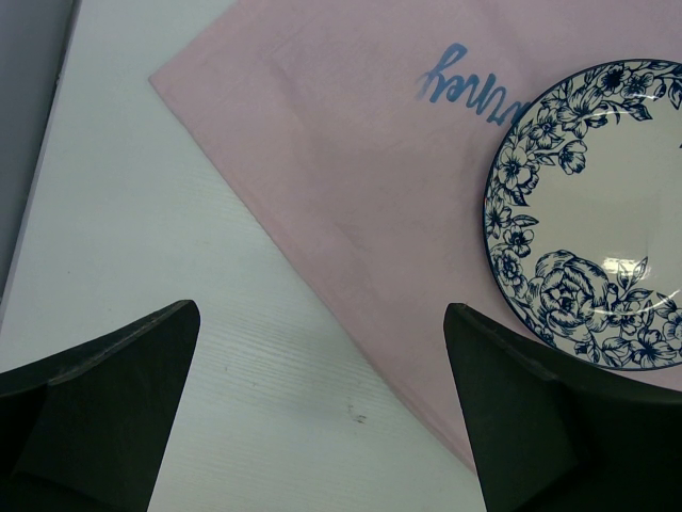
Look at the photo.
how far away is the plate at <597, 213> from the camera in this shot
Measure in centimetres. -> 30.2
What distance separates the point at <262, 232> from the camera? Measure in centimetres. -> 31.1
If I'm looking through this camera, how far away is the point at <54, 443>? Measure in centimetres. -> 7.5
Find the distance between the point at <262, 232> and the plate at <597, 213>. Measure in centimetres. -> 24.7
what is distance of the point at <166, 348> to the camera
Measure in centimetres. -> 12.3
